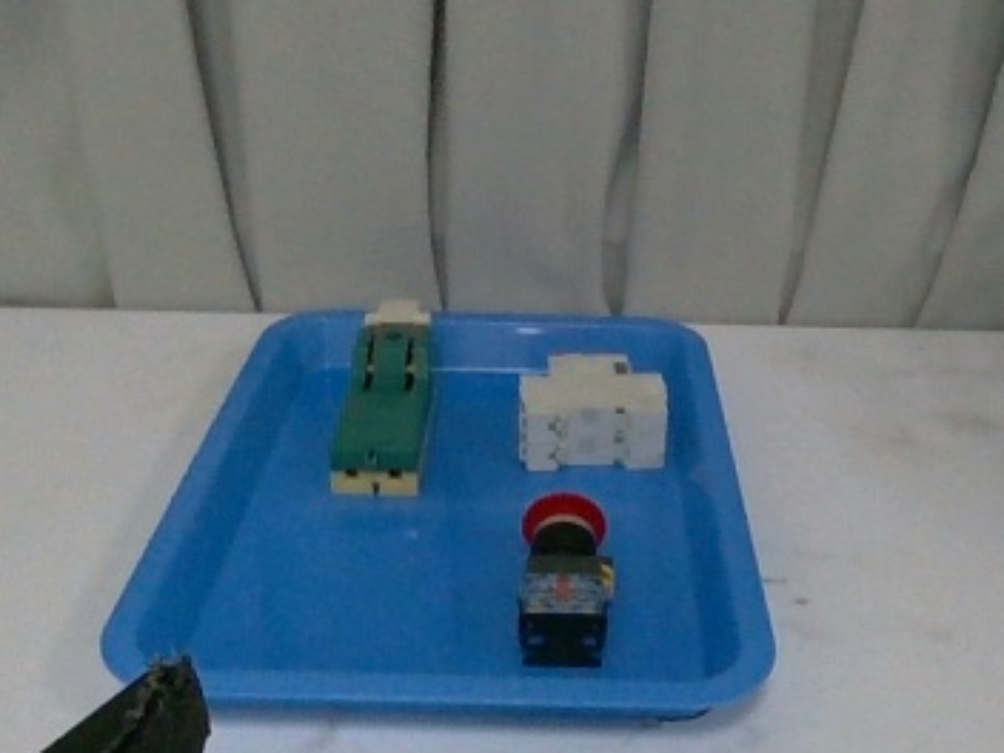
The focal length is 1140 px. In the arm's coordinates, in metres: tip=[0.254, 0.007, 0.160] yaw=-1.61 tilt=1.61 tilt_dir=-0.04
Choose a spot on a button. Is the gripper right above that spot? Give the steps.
Button: at (566, 574)
Going straight down, the gripper lands: below the image
Offset right in the image: about 0.006 m
Offset up in the image: about 0.309 m
Image right, in the arm's axes = (cos(yaw), sin(yaw)) = (cos(-1.61), sin(-1.61)) = (-0.039, -0.999)
Image up, in the arm's axes = (-sin(yaw), cos(yaw)) = (0.999, -0.039)
Move = offset right * image right + offset up * image up = 0.006 * (-0.039, -0.999) + 0.309 * (0.999, -0.039) = (0.308, -0.018) m
Target = tip + move = (0.254, 0.007) + (0.308, -0.018) = (0.562, -0.011) m
Distance to move = sqrt(0.308^2 + (-0.018)^2) = 0.309 m
Lined up (within 0.02 m)? 0.309 >= 0.02, so no
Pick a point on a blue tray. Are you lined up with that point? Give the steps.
Blue tray: at (206, 594)
Going straight down, the gripper lands: below the image
Offset right in the image: about -0.151 m
Offset up in the image: about 0.330 m
Image right, in the arm's axes = (cos(yaw), sin(yaw)) = (cos(-1.61), sin(-1.61)) = (-0.039, -0.999)
Image up, in the arm's axes = (-sin(yaw), cos(yaw)) = (0.999, -0.039)
Move = offset right * image right + offset up * image up = -0.151 * (-0.039, -0.999) + 0.330 * (0.999, -0.039) = (0.336, 0.138) m
Target = tip + move = (0.254, 0.007) + (0.336, 0.138) = (0.590, 0.145) m
Distance to move = sqrt(0.336^2 + 0.138^2) = 0.363 m
Lined up (within 0.02 m)? 0.363 >= 0.02, so no
